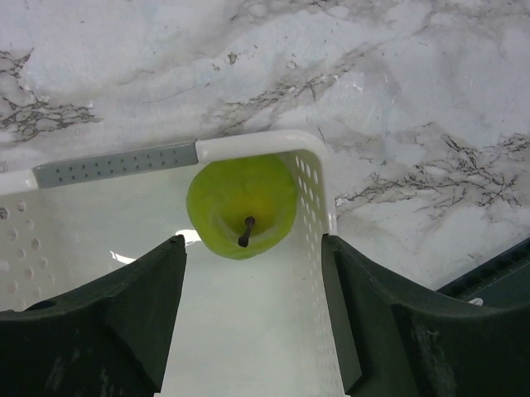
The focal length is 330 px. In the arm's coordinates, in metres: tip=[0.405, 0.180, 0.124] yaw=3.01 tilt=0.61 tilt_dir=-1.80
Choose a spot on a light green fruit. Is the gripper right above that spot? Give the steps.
Light green fruit: at (233, 192)
Going straight down, the gripper lands at: (253, 224)
Gap right in the image ≈ -0.011 m
Gap up in the image ≈ 0.017 m
Image right, in the arm's axes = (cos(yaw), sin(yaw)) = (cos(3.01), sin(3.01)) = (-0.991, 0.131)
Image up, in the arm's axes = (-sin(yaw), cos(yaw)) = (-0.131, -0.991)
Move = gap right * image right + gap up * image up = -0.011 * (-0.991, 0.131) + 0.017 * (-0.131, -0.991) = (0.009, -0.018) m
New position = tip + move = (0.405, 0.180) + (0.009, -0.018) = (0.414, 0.162) m
Distance to move = sqrt(0.009^2 + (-0.018)^2) = 0.02012 m
Lined up (within 0.02 m)? 0.02012 >= 0.02, so no
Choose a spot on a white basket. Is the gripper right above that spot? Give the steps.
White basket: at (252, 335)
Going straight down, the gripper lands at: (253, 224)
Gap right in the image ≈ -0.002 m
Gap up in the image ≈ -0.134 m
Image right, in the arm's axes = (cos(yaw), sin(yaw)) = (cos(3.01), sin(3.01)) = (-0.991, 0.131)
Image up, in the arm's axes = (-sin(yaw), cos(yaw)) = (-0.131, -0.991)
Move = gap right * image right + gap up * image up = -0.002 * (-0.991, 0.131) + (-0.134) * (-0.131, -0.991) = (0.020, 0.133) m
New position = tip + move = (0.405, 0.180) + (0.020, 0.133) = (0.425, 0.313) m
Distance to move = sqrt(0.020^2 + 0.133^2) = 0.134 m
Lined up (within 0.02 m)? 0.134 >= 0.02, so no
